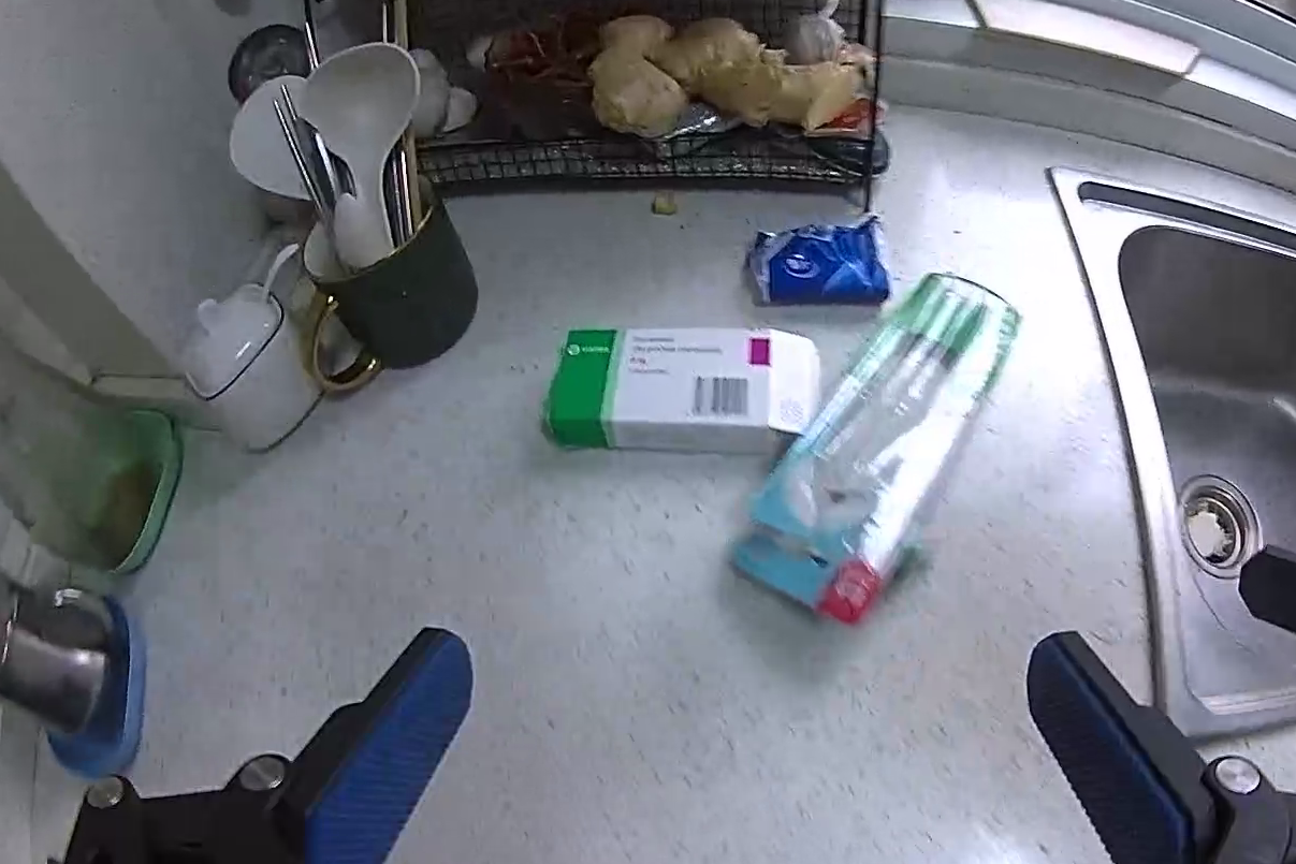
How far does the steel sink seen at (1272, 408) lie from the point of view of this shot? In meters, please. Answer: 0.550 m
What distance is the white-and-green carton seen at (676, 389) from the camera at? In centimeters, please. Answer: 32.0 cm
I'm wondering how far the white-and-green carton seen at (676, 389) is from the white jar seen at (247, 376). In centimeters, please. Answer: 24.7 cm
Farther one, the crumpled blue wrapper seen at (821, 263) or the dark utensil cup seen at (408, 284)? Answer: The crumpled blue wrapper
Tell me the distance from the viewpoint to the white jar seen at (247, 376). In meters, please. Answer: 0.293 m
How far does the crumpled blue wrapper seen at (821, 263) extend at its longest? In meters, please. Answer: 0.078 m
